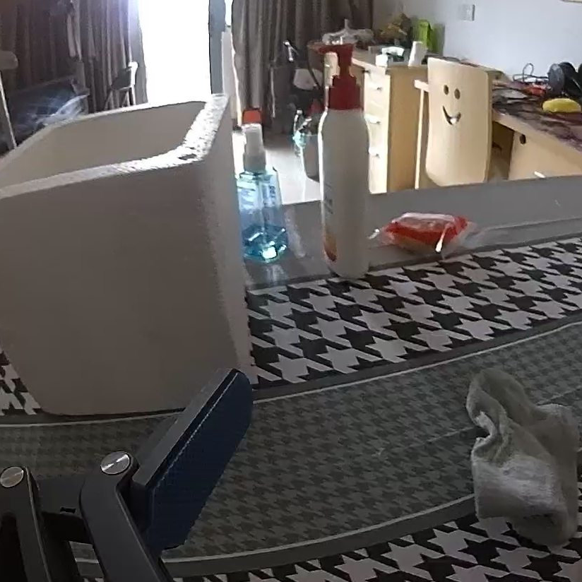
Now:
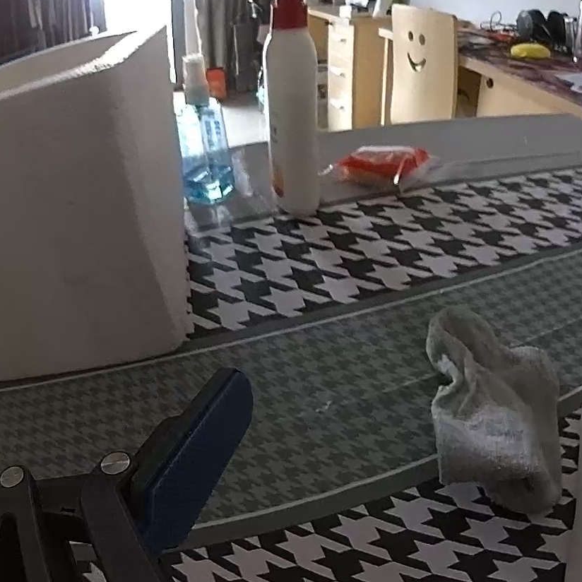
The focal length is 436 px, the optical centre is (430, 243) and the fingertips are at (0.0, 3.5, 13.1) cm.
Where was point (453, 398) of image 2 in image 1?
[489, 448]
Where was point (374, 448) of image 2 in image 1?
[420, 488]
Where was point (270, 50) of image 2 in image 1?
[325, 126]
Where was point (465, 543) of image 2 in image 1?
[495, 568]
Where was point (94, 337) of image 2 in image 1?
[166, 385]
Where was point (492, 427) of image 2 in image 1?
[520, 472]
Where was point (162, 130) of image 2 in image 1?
[230, 202]
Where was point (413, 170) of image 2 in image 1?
[454, 238]
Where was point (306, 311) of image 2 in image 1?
[359, 369]
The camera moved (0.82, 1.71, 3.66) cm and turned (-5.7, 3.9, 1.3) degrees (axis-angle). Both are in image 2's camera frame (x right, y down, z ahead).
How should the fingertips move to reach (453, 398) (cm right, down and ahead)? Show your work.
Same point in image 1: (489, 448)
Lens distortion: too large to triangulate
Depth by eye ~ 18.2 cm
Right of the camera ~ 1.0 cm
Down from the camera ~ 6.8 cm
Offset = (right, down, depth) - fingertips = (1.0, 6.8, 18.2) - (0.0, 3.5, 13.1) = (1.0, 3.3, 5.1) cm
Would the fingertips close on that exact spot? no
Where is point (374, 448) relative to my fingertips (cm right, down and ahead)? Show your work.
Same point in image 1: (420, 488)
Lens distortion: too large to triangulate
Depth by eye ~ 18.3 cm
Right of the camera ~ -2.5 cm
Down from the camera ~ 9.4 cm
Offset = (right, down, depth) - fingertips = (-2.5, 9.4, 18.3) - (0.0, 3.5, 13.1) = (-2.5, 5.9, 5.2) cm
Would the fingertips close on that exact spot? no
